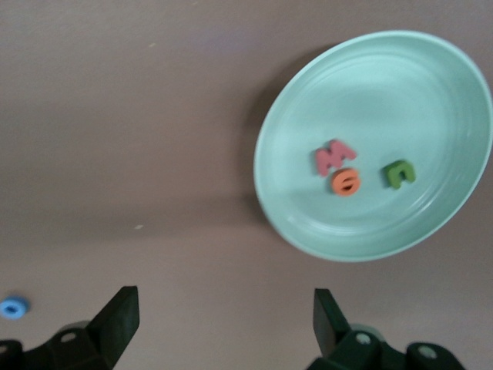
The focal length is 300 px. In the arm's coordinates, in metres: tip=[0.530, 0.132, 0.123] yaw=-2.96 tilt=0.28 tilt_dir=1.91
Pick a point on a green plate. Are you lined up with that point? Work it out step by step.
Green plate: pixel (396, 94)
Where the gripper would land: (229, 197)
Offset right in the picture ≈ 0.141 m
Offset up in the picture ≈ 0.093 m
Picture right, in the arm's axes = (cos(yaw), sin(yaw)) = (cos(-2.96), sin(-2.96)) = (-0.984, -0.181)
Picture up, in the arm's axes = (-sin(yaw), cos(yaw)) = (0.181, -0.984)
Move = offset right × picture right + offset up × picture up = 0.141 × (-0.984, -0.181) + 0.093 × (0.181, -0.984) = (-0.122, -0.117) m
New position = tip + move = (0.530, 0.132) + (-0.122, -0.117) = (0.408, 0.015) m
Distance to move = √((-0.122)² + (-0.117)²) = 0.169 m
Lined up (within 0.02 m)? 0.169 ≥ 0.02, so no
